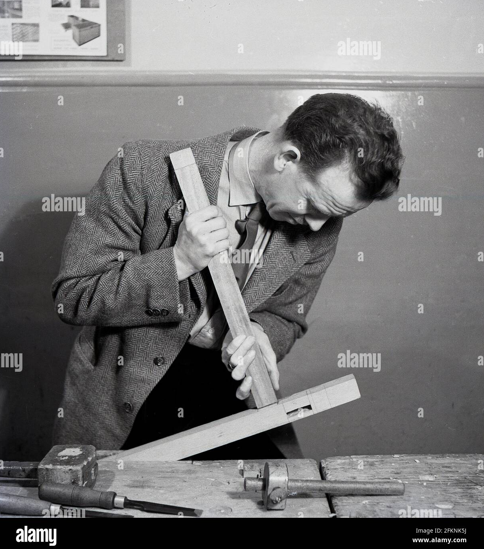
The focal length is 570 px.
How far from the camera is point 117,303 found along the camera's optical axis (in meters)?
1.47

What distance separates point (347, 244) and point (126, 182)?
1.35 metres

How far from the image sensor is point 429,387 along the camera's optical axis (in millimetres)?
2705

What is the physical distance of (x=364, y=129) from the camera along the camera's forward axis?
4.55 ft

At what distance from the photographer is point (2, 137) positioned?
2.48 meters

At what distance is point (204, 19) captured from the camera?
2416mm

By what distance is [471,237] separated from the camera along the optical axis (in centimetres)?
261

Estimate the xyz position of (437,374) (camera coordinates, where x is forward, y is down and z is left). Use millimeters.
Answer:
(2698, 474, -929)

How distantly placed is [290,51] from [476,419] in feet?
6.32

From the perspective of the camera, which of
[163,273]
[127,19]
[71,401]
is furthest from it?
[127,19]

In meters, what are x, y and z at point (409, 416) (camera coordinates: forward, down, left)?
(2.71, 0.68, -0.80)

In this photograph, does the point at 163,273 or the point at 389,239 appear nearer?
the point at 163,273

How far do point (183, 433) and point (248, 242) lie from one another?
0.62 m

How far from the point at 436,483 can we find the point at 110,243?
98cm

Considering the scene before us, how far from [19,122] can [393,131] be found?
1.73m

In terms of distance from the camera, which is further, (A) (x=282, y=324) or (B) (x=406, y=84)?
(B) (x=406, y=84)

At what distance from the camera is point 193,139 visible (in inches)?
96.9

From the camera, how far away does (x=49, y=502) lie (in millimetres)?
1071

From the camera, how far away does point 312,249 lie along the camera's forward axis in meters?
1.79

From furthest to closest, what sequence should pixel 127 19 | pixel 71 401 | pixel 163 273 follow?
pixel 127 19
pixel 71 401
pixel 163 273

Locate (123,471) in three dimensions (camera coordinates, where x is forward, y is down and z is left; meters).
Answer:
(1.26, 0.44, 0.26)

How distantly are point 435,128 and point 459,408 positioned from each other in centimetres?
132

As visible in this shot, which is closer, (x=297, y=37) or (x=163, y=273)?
(x=163, y=273)
